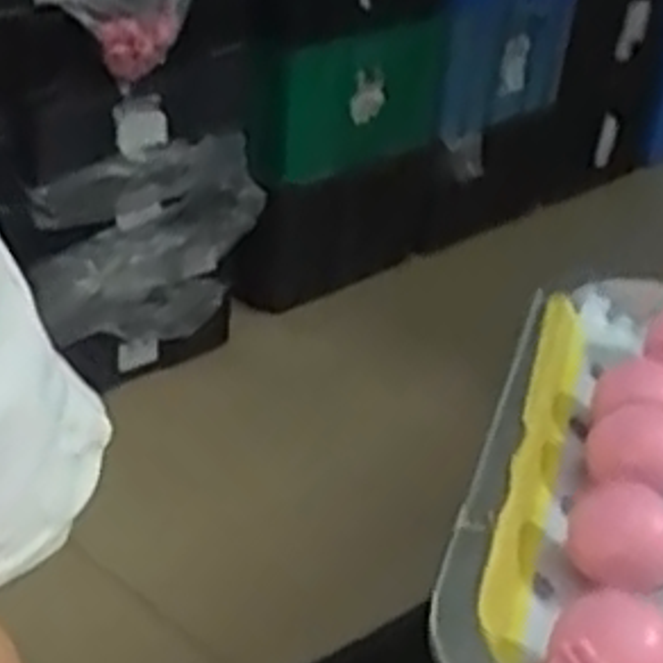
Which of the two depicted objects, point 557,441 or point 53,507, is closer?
point 53,507

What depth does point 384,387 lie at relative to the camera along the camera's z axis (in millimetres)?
1953

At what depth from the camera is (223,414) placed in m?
2.085

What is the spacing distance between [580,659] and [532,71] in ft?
6.356

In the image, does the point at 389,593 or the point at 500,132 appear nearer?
the point at 389,593

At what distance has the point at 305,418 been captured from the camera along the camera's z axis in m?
2.012

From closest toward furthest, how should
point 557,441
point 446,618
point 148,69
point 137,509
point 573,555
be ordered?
point 446,618, point 573,555, point 557,441, point 148,69, point 137,509

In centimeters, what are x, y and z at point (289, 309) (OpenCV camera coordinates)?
(-7.1, -3.5, 212.3)

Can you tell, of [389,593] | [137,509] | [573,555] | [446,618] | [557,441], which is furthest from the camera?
[137,509]

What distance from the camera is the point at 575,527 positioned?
0.350 meters

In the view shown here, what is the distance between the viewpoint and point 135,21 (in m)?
1.495

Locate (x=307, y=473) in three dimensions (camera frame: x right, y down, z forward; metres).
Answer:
(-0.038, 0.224, 1.977)

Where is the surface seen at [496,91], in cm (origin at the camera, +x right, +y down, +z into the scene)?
(26.7, -38.6, 210.6)

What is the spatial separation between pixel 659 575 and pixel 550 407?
0.262ft

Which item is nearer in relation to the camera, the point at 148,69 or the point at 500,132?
the point at 148,69

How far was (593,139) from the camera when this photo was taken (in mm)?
2341

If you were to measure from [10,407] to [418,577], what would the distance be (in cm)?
157.1

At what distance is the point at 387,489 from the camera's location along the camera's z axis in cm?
189.1

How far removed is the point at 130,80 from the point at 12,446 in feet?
4.418

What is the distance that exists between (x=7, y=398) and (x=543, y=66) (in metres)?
1.944

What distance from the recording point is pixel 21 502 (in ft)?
1.012

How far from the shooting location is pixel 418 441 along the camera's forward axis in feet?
6.127

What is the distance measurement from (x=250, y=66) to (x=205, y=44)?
10.2 centimetres
